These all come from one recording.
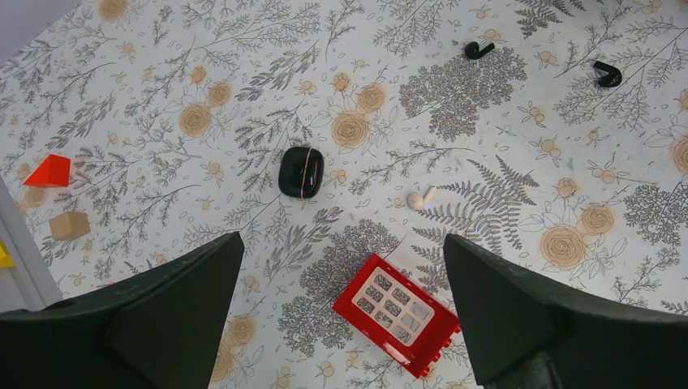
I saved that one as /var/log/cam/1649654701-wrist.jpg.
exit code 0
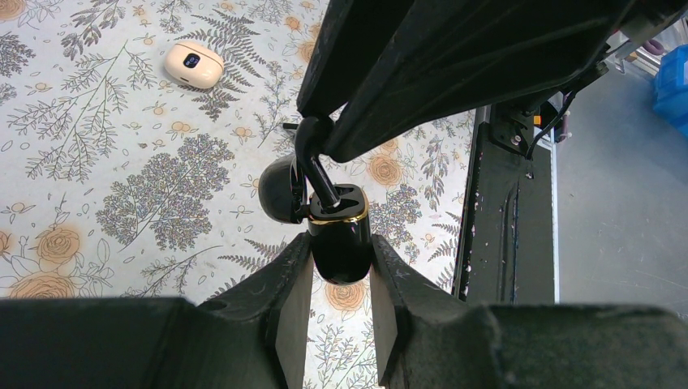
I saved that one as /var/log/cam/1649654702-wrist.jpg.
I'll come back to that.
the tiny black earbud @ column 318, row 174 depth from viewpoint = 0.116 m
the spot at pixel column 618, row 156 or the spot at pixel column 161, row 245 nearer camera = the spot at pixel column 161, row 245
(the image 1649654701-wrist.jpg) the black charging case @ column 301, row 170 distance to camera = 0.350 m
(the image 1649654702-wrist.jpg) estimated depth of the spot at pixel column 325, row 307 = 0.322 m
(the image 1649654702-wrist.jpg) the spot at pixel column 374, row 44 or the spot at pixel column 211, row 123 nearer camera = the spot at pixel column 374, row 44
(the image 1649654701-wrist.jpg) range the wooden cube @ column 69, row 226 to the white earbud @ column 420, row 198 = 0.382 m
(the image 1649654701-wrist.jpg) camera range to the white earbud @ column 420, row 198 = 0.341 m
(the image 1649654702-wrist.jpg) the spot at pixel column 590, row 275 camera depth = 0.447 m
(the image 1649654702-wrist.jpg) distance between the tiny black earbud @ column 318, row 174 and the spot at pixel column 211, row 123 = 0.279 m
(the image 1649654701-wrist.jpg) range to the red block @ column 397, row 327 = 0.336 m
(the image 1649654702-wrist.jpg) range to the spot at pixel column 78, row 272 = 0.268 m
